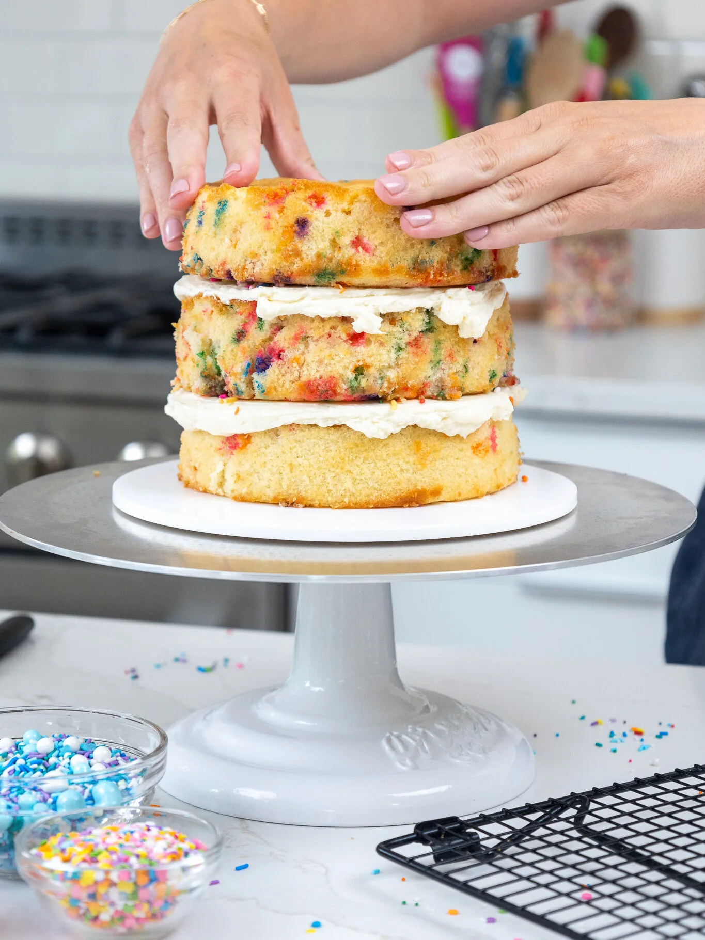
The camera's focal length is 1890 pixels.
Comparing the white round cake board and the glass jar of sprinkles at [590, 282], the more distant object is the glass jar of sprinkles.
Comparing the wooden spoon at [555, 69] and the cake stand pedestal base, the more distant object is the wooden spoon.
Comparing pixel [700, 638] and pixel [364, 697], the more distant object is pixel [700, 638].
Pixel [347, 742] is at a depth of 84.3 cm.
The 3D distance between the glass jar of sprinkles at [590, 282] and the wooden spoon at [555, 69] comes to 17.2 cm.
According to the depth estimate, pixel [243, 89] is 92.6 cm from the camera.
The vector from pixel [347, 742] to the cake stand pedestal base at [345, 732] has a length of 0.7 cm.
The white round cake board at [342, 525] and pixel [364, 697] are 9.6 cm apart.
